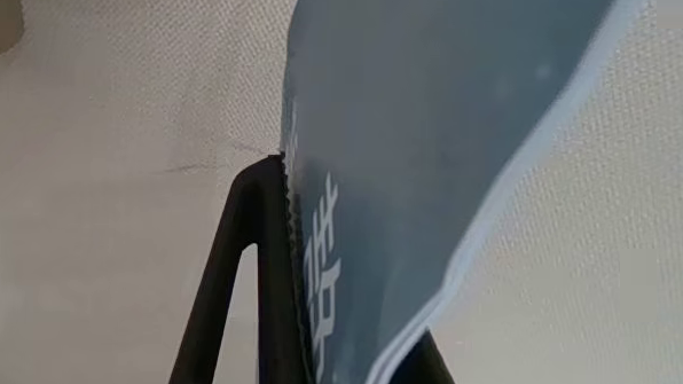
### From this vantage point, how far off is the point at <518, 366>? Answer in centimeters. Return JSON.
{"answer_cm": 26.9}

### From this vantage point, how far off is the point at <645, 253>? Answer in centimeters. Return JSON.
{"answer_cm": 21.4}

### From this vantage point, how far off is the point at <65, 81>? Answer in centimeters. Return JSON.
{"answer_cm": 23.1}

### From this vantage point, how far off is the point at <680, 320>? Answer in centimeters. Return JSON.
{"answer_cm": 22.9}

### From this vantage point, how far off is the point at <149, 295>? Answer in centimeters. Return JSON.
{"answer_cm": 31.6}

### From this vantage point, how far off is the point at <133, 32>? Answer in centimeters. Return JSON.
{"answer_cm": 20.7}

